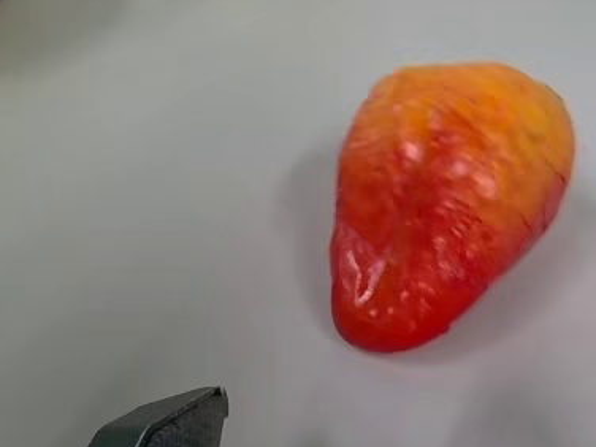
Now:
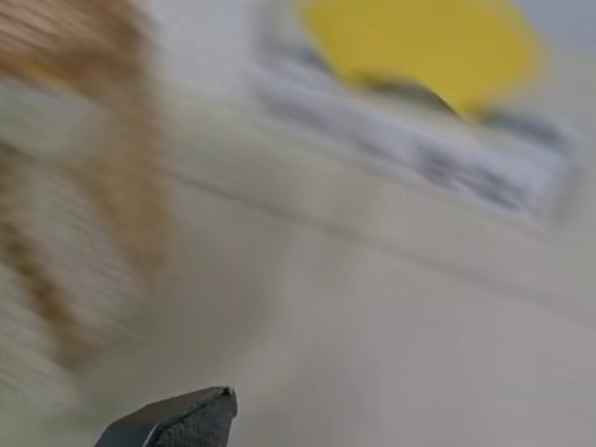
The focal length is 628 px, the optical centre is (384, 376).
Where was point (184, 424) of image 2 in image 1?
on the gripper
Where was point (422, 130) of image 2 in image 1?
out of view
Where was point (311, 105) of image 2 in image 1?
out of view
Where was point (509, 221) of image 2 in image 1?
out of view
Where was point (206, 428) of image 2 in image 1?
on the gripper
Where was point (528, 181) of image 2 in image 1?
out of view
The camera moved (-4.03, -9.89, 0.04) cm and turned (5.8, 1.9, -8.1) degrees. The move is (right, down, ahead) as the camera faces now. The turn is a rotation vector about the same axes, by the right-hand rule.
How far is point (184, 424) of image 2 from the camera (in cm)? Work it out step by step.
Same point in image 1: it moves with the camera, so can't triangulate
Depth ≈ 8.0 cm
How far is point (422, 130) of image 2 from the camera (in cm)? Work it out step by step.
Same point in image 1: out of view, so can't triangulate
Depth ≈ 35.6 cm
